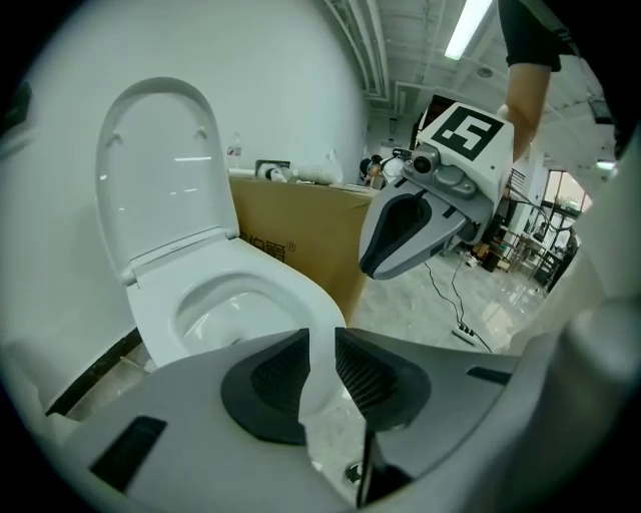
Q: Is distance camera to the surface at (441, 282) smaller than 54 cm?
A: No
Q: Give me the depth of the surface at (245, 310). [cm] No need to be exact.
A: 43 cm
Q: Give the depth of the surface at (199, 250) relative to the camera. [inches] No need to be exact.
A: 15 in
